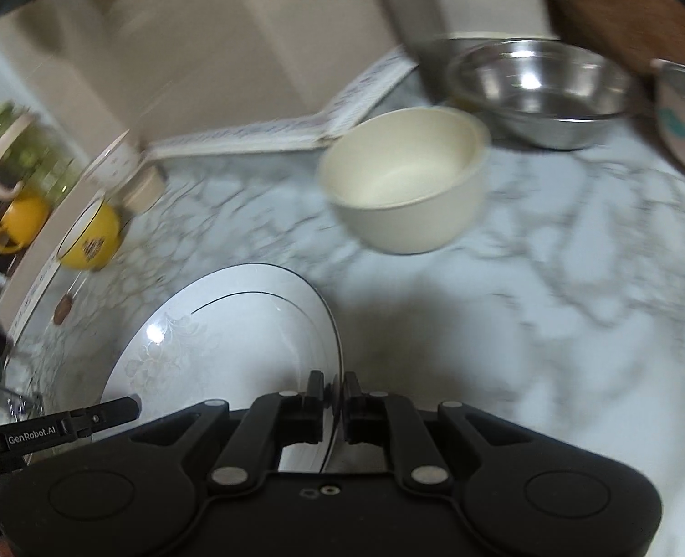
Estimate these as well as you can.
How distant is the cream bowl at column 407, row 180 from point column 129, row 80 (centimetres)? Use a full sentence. The segment joining point column 129, row 80 and the cream bowl at column 407, row 180 has a length of 39.1cm.
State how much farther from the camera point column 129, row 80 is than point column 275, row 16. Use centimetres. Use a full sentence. The distance from the camera to point column 129, row 80 minus the distance to point column 275, row 16 comes out to 14.5cm.
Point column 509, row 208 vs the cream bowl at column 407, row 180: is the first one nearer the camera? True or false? True
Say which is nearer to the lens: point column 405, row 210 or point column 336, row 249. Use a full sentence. Of point column 336, row 249 and point column 405, row 210, the one nearer the lens is point column 405, row 210.
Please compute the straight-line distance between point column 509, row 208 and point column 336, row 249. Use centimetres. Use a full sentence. The real-world distance between point column 509, row 208 and point column 336, row 249 is approximately 13.7cm.
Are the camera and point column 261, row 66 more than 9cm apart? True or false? True
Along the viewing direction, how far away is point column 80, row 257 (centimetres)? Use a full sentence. Relative to the camera, point column 80, row 257 sits at a depth of 40.7cm.
